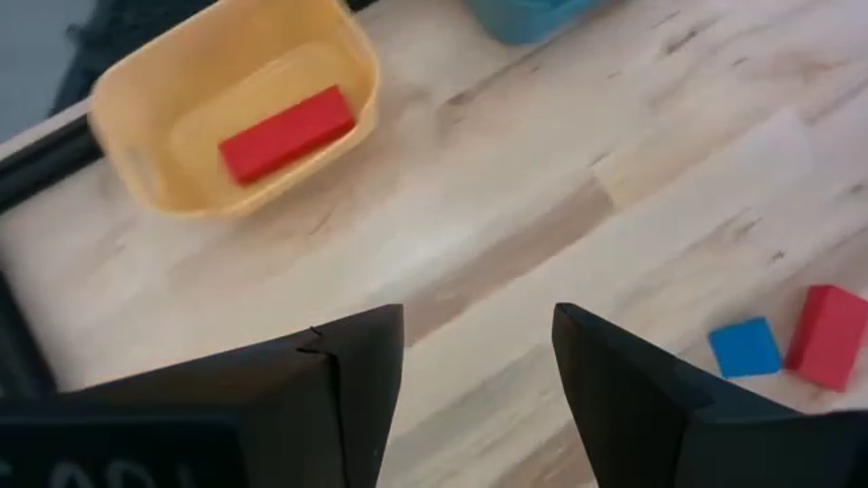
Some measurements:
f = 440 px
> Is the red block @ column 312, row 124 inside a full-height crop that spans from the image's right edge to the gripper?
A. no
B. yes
A.
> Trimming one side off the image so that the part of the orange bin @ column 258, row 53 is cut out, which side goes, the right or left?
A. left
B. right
A.
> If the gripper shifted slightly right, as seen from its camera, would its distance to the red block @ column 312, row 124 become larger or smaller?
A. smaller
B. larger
B.
